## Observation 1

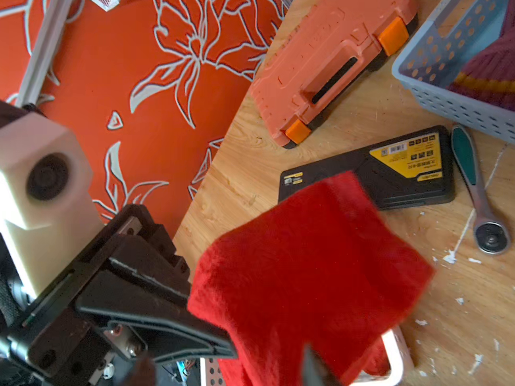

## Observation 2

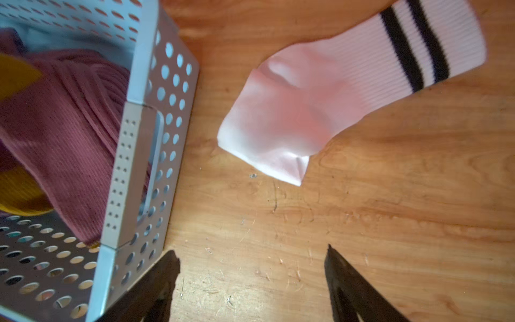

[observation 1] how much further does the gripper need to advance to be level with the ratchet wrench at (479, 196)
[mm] 211 mm
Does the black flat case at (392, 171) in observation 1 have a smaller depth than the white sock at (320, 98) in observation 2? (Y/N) N
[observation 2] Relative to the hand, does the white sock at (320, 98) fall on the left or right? right
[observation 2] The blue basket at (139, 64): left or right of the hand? left
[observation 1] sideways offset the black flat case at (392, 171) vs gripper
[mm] right by 214 mm
